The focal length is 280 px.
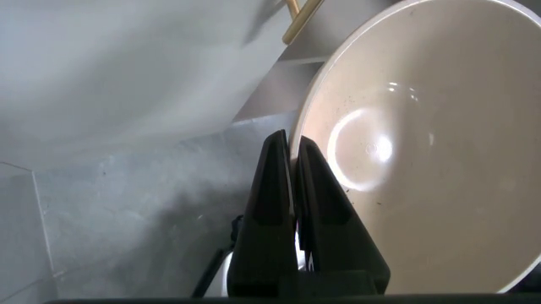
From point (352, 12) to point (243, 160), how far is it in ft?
1.50

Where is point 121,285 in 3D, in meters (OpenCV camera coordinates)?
(-0.342, 0.298, 0.625)

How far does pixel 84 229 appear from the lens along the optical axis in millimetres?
602

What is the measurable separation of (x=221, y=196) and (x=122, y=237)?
252 mm

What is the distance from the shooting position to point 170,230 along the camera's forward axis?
2.224ft

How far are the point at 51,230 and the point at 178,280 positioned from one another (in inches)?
11.72

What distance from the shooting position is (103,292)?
0.61 metres

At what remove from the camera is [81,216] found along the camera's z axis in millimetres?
601

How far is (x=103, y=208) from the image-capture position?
2.037 feet

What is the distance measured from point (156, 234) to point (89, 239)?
0.14 metres

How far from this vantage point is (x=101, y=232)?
61.5 centimetres

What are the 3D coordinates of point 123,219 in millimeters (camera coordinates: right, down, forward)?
(-340, 146, 636)

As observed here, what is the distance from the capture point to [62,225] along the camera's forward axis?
58.5cm

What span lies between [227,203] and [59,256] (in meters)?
0.39

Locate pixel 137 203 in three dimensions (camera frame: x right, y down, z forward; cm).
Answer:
(-31.6, 11.3, 65.2)

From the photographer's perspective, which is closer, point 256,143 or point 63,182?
point 63,182

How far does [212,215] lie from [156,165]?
192 millimetres

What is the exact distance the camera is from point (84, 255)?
0.60m

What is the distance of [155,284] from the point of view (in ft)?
2.14
